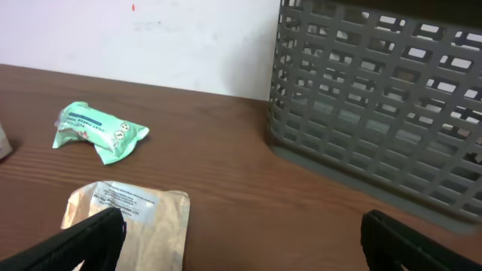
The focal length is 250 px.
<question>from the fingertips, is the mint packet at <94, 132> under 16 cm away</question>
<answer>no</answer>
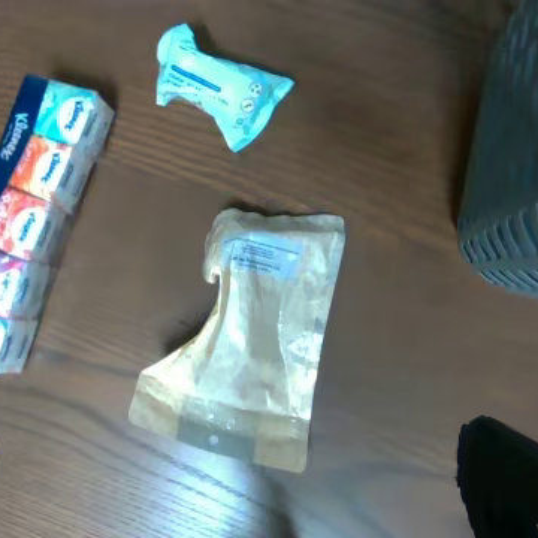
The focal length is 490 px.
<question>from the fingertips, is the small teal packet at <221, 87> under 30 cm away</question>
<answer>no</answer>
